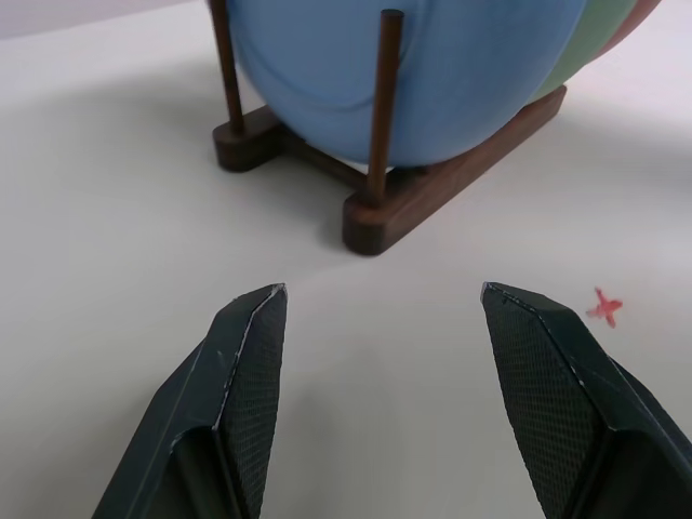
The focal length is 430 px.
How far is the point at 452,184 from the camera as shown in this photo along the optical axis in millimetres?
231

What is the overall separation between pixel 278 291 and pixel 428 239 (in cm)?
13.0

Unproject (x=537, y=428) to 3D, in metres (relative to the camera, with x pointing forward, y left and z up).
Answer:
(0.076, -0.034, -0.030)

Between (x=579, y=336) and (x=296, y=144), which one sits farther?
(x=296, y=144)

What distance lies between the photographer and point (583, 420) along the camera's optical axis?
63mm

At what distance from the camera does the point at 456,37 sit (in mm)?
139

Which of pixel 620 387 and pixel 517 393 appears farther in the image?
pixel 517 393

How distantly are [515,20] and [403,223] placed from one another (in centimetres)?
9.7

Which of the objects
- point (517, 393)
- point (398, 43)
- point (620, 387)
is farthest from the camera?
point (398, 43)

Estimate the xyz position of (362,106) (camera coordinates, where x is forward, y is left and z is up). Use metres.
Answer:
(0.177, -0.007, 0.065)

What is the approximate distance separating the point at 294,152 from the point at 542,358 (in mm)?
202

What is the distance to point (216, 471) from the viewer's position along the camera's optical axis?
62 millimetres

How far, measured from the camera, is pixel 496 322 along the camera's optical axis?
0.319 ft

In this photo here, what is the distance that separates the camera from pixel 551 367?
7.0 centimetres

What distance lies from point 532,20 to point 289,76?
0.105m

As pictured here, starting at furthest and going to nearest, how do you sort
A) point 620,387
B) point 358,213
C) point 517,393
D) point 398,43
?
point 358,213 → point 398,43 → point 517,393 → point 620,387

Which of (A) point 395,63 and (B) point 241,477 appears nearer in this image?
(B) point 241,477

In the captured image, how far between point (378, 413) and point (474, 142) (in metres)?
0.121

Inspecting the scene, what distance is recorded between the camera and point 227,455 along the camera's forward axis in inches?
2.42

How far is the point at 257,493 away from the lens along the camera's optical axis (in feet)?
0.238

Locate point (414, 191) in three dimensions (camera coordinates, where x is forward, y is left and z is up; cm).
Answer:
(20.9, -3.3, 3.4)

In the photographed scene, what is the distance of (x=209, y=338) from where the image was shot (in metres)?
0.072

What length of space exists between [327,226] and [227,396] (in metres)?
0.157
